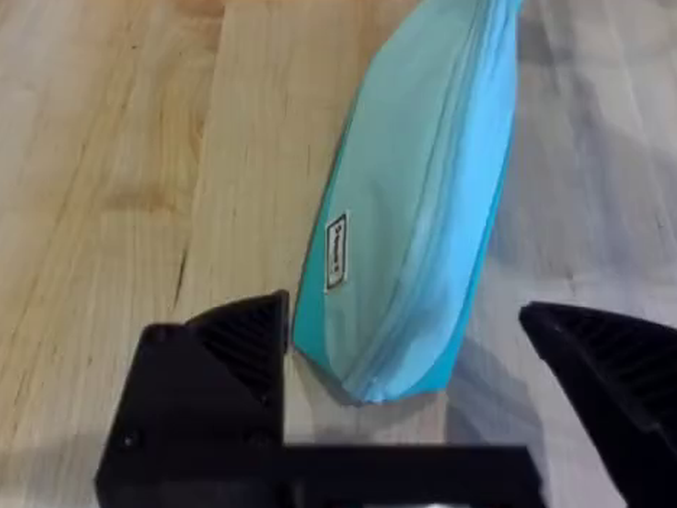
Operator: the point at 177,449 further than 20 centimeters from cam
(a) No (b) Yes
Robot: a
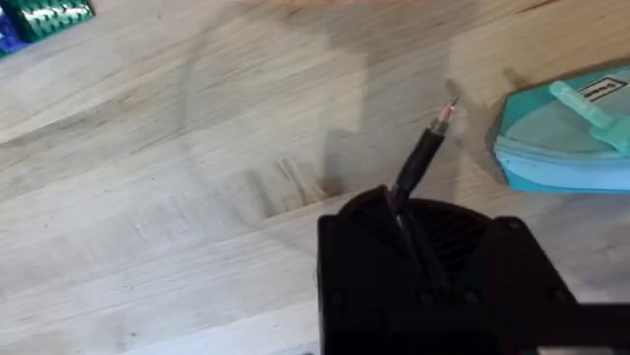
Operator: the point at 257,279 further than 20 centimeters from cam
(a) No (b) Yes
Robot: b
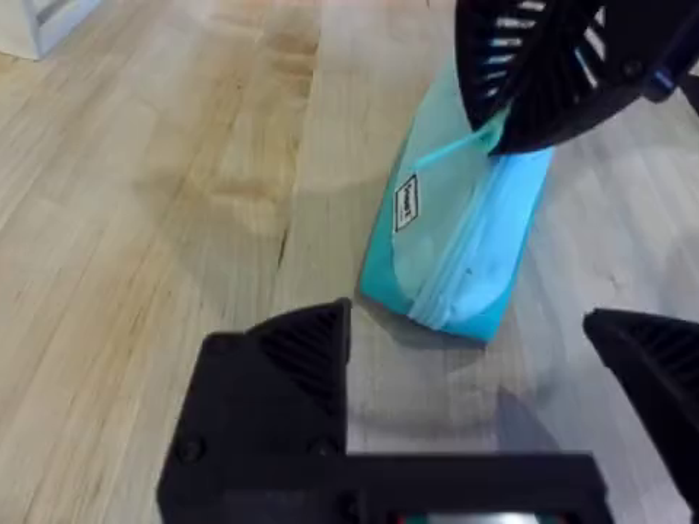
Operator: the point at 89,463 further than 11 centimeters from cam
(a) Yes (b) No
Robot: a
